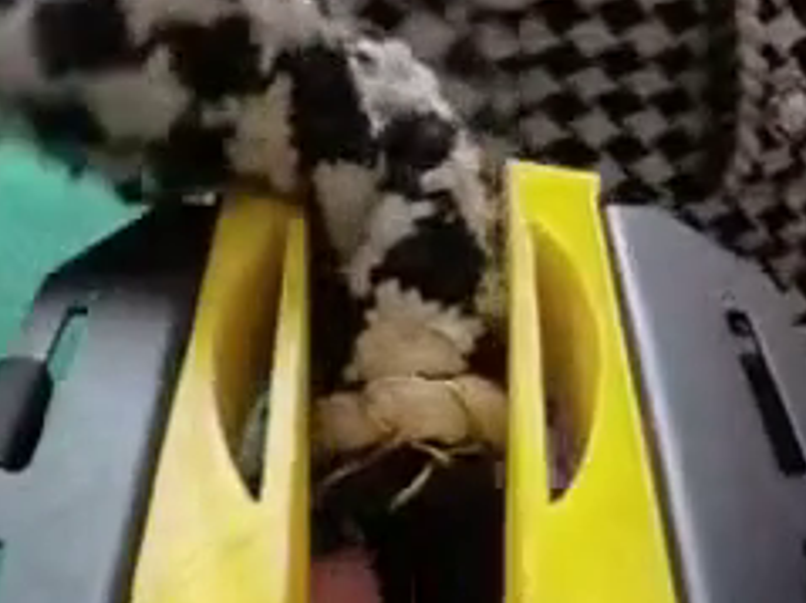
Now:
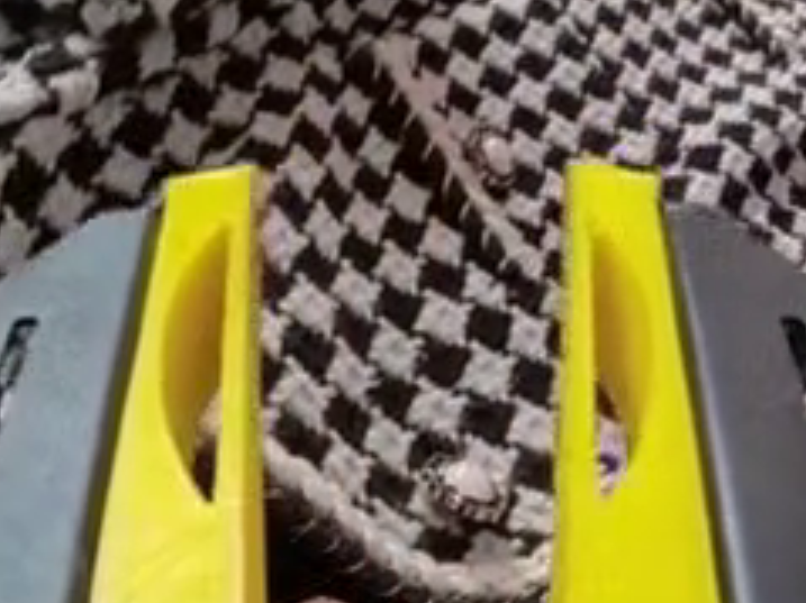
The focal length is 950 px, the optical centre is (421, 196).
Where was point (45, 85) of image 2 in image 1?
moved
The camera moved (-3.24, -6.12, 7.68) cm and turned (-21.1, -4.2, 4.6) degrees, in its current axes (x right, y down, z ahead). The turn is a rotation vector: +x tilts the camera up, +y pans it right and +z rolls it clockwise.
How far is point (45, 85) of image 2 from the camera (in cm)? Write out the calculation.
In image 1: it moved, so can't triangulate
Depth ≈ 30.4 cm
